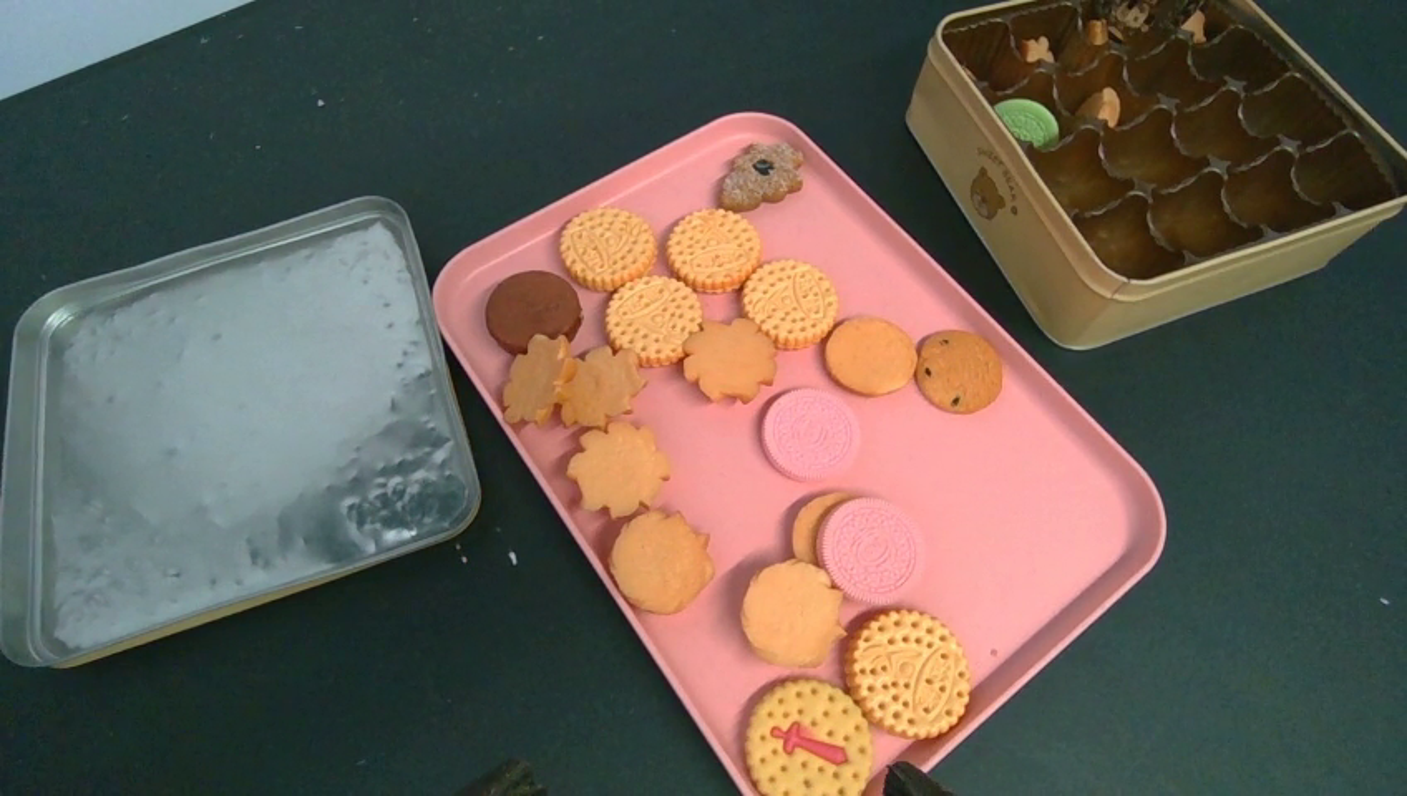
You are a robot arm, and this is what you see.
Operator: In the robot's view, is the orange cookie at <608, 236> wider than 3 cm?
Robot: Yes.
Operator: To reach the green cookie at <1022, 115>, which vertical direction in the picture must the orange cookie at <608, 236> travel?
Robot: up
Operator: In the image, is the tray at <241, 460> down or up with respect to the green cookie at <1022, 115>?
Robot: down
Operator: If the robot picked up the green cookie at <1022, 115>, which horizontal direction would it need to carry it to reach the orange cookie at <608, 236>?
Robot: left
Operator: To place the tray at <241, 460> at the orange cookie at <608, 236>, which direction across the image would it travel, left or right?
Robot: right
